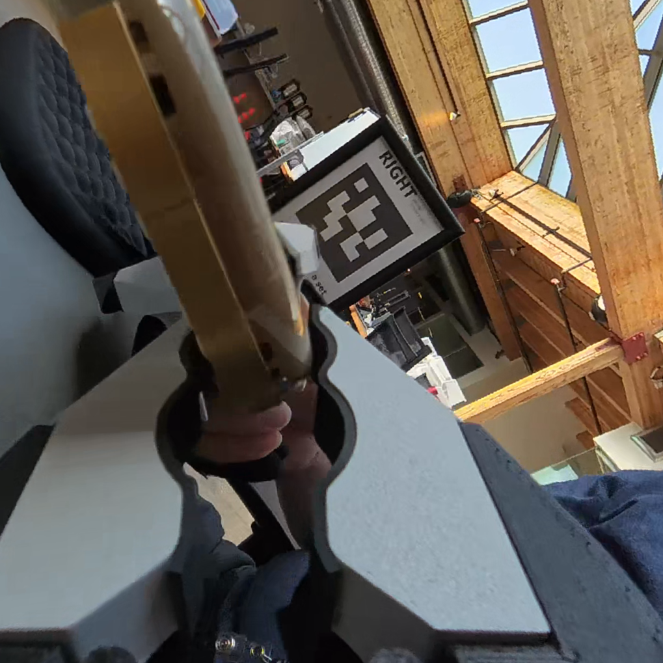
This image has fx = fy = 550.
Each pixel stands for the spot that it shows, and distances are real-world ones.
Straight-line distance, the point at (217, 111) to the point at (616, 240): 230 inches.
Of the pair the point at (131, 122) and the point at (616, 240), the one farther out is the point at (616, 240).
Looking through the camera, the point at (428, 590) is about 3 inches away.
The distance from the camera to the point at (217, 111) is 3 inches.
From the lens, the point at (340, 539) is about 3 inches away.
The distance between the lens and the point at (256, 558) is 21 inches.
